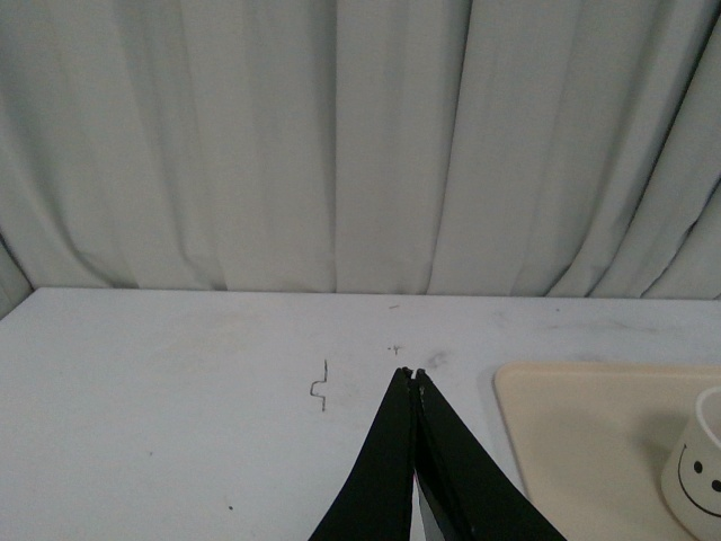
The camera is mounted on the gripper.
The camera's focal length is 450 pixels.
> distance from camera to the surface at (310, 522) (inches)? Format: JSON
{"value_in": 13.1}
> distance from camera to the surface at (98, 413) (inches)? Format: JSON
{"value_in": 16.5}
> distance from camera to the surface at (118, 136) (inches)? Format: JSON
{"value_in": 17.8}
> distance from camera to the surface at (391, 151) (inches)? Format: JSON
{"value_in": 18.0}
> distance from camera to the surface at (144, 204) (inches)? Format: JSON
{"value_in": 19.7}
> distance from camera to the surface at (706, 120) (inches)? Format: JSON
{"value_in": 17.1}
